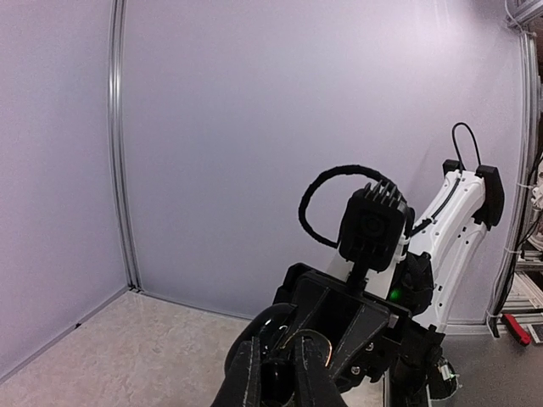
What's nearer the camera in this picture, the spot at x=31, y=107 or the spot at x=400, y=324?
The spot at x=400, y=324
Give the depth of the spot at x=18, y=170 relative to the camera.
18.6 in
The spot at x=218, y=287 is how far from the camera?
30.9 in
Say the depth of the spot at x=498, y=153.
20.2 in
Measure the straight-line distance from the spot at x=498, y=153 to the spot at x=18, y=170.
40.5 in
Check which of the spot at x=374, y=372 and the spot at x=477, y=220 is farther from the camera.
The spot at x=477, y=220
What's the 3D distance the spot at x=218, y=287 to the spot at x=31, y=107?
25.7 in
